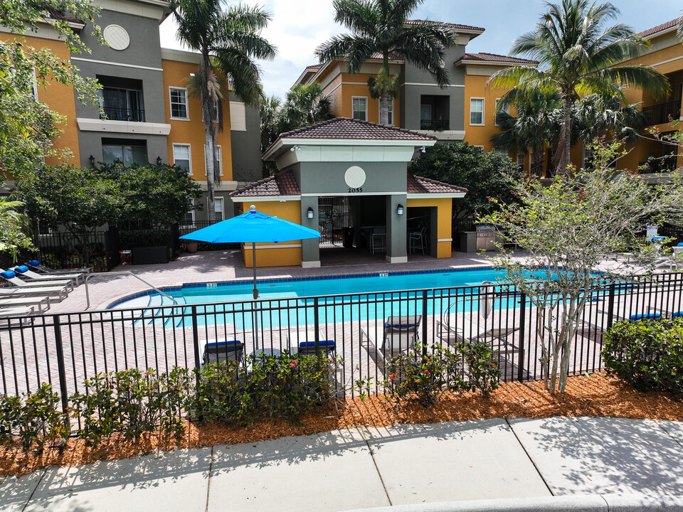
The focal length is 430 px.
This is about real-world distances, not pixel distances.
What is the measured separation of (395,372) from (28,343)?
7219 mm

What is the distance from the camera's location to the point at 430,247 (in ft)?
65.8

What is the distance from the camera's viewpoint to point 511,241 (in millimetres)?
6111

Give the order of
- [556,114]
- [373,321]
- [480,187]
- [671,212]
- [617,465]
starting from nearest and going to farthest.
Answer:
[617,465] → [671,212] → [373,321] → [480,187] → [556,114]

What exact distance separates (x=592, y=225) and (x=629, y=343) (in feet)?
6.57

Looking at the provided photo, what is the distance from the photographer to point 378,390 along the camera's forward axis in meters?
6.26

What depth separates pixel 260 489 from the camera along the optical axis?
4102mm

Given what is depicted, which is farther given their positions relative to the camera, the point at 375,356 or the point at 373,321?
the point at 373,321

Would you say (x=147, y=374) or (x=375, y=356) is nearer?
(x=147, y=374)

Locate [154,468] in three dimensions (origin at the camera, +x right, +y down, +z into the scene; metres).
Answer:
(-1.95, 2.21, 4.47)

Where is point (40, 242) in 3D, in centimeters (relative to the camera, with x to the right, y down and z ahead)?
(-1253, -57, 1786)

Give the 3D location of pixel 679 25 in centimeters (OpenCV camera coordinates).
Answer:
(1396, -952, 1769)

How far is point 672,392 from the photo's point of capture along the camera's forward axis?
19.1 ft

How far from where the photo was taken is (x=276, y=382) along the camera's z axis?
5333 mm

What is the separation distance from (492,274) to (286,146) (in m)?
9.31

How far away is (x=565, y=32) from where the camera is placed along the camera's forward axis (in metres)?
19.4

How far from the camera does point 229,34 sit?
22.4 m

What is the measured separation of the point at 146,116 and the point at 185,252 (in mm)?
7564

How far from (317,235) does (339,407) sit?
18.3 feet

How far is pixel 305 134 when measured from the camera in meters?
16.7

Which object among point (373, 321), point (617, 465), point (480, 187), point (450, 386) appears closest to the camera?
point (617, 465)

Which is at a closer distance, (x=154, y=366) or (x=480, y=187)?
(x=154, y=366)

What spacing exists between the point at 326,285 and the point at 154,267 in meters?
8.15
